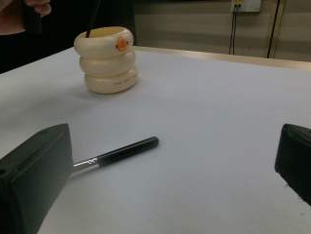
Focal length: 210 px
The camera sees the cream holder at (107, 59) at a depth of 345 mm.
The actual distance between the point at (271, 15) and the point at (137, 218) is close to 1507 mm.
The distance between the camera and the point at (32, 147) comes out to 67 mm.
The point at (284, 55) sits 1378 mm from the camera.
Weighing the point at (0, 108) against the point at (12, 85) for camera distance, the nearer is the point at (0, 108).
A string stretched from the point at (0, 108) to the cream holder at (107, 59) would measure 220 mm.
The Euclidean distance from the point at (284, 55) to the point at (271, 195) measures 1480 mm.
